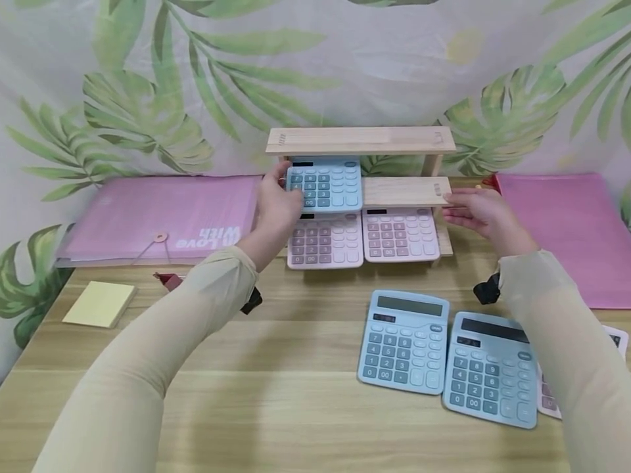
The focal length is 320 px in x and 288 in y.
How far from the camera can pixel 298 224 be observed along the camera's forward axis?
0.534 m

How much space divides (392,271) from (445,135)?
26.5cm

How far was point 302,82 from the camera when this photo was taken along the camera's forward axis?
0.514 metres

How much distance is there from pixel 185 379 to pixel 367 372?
0.257 m

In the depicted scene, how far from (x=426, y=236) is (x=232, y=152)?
1.335 feet

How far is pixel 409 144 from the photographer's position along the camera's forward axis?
0.494 m

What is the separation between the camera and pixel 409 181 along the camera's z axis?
0.520 meters

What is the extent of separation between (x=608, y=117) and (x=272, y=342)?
2.317ft

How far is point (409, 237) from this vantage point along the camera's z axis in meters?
0.501

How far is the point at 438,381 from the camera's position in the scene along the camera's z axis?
418mm

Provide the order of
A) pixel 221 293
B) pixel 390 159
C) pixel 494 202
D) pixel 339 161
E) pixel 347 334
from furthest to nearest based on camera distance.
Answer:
pixel 390 159 → pixel 339 161 → pixel 347 334 → pixel 494 202 → pixel 221 293

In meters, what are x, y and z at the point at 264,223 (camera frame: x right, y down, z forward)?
(-0.061, -0.018, 0.401)

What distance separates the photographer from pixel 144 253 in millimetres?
613

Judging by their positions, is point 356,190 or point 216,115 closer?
point 356,190

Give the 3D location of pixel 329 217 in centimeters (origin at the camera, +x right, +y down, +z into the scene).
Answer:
(2.5, -3.6, 53.6)

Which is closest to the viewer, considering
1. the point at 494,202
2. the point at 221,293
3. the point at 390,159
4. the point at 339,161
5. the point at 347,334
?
the point at 221,293

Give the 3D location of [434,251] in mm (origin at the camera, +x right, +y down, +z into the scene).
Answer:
(188, 26, 486)

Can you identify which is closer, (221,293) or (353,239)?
(221,293)

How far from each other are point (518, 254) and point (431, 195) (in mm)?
181

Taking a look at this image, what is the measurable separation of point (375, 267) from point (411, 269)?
0.207ft

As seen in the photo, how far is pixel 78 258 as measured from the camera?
625 mm

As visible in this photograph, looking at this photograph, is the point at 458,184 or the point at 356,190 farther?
the point at 458,184

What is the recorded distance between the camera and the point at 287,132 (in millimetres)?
526
